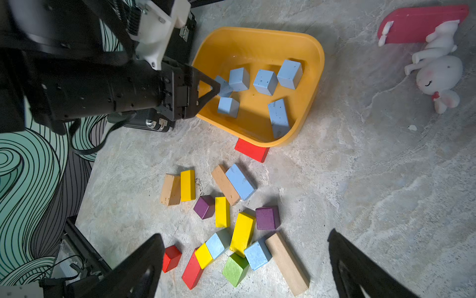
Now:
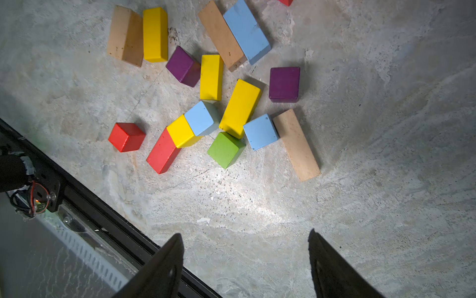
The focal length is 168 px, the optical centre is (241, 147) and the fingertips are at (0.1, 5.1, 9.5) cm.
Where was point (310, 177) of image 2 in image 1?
[301, 291]
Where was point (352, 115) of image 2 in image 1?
[321, 234]
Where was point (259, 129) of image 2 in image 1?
[254, 254]
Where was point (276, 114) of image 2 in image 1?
[268, 236]
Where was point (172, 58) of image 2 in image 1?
[197, 204]
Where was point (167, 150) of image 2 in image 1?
[195, 270]
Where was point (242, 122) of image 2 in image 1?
[244, 245]
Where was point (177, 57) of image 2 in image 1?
[199, 204]
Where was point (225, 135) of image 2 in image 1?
[233, 258]
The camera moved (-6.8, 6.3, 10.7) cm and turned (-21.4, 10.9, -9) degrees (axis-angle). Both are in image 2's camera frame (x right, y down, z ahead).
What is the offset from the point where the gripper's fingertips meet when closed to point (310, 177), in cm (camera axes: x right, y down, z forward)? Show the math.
In image 1: (301, 291)
Lens distortion: small
Corrected for the turn = (301, 291) rotated by (21.4, -10.9, 9) degrees = (245, 206)
Disparity in x = 245 - 310 = -65 px
Pixels from centre = 245 - 241 = 4 px
Depth = (focal length * move right - pixels from centre * move ahead) / disparity = (168 * (-6.8) - 4 * 10.7) / (-65) = (-1142.4 - 42.8) / (-65) = -1185.2 / (-65) = 18.2 cm
Right of the camera ≈ 7.4 cm
Down from the camera ≈ 3.1 cm
Offset = (right, down, depth) - fingertips = (7.4, 3.1, 18.2) - (0.1, 5.1, 9.5) = (7.3, -2.0, 8.7) cm
Would closing now pinch that exact spot? no
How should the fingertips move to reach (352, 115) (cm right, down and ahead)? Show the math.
In image 1: (321, 234)
Lens distortion: small
Corrected for the turn = (321, 234) rotated by (21.4, -10.9, 9) degrees = (271, 169)
Disparity in x = 271 - 352 = -81 px
Pixels from centre = 271 - 241 = 30 px
Depth = (focal length * move right - pixels from centre * move ahead) / disparity = (168 * (-6.8) - 30 * 10.7) / (-81) = (-1142.4 - 321) / (-81) = -1463.4 / (-81) = 18.1 cm
Right of the camera ≈ 11.9 cm
Down from the camera ≈ -3.1 cm
Offset = (right, down, depth) - fingertips = (11.9, -3.1, 18.1) - (0.1, 5.1, 9.5) = (11.8, -8.2, 8.6) cm
Would closing now pinch that exact spot? no
